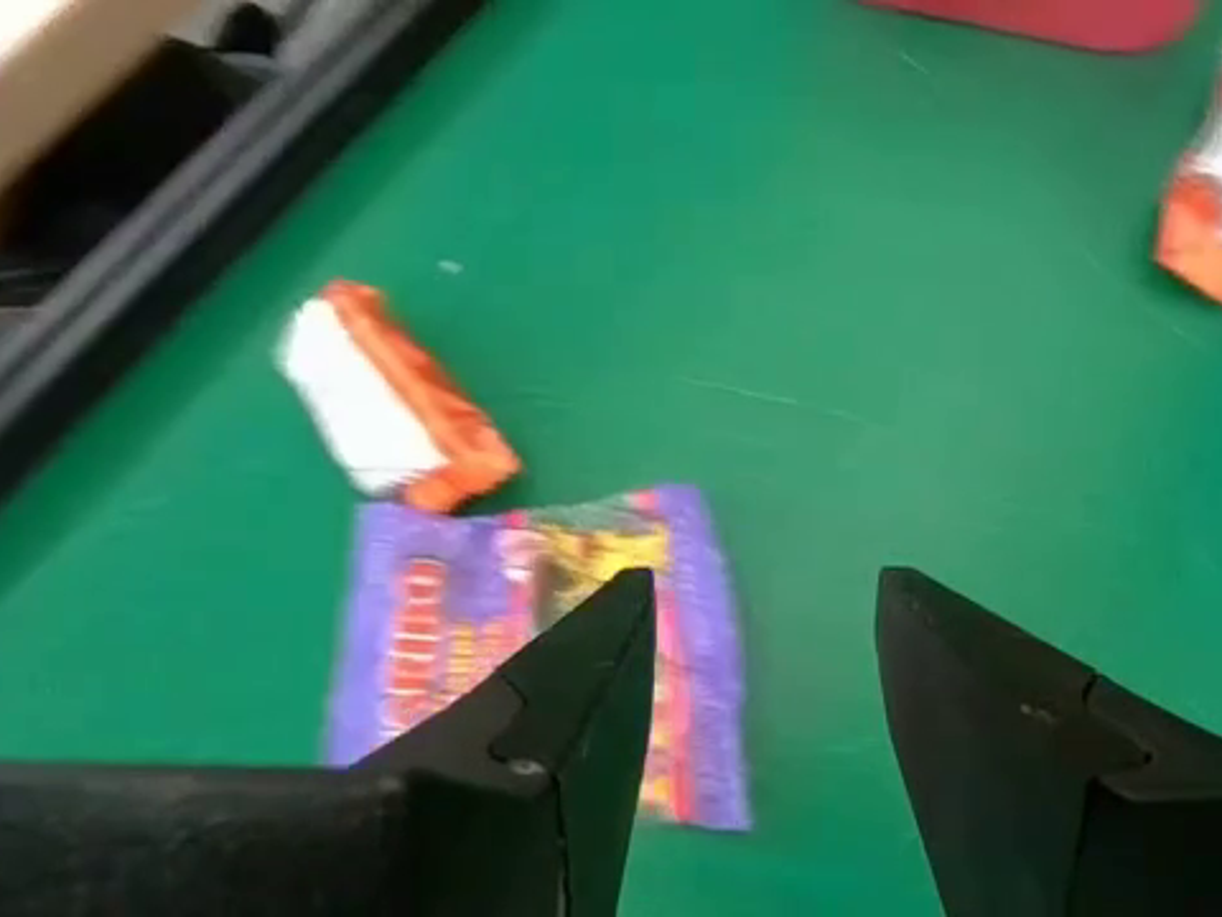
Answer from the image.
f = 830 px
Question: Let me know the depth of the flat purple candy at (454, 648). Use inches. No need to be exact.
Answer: 7 inches.

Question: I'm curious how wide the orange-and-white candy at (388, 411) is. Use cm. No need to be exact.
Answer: roughly 3 centimetres

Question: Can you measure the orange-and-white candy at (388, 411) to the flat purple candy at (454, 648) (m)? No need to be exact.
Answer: About 0.06 metres, straight-line.

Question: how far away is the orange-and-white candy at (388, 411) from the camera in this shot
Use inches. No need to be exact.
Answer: I'd estimate 8 inches.

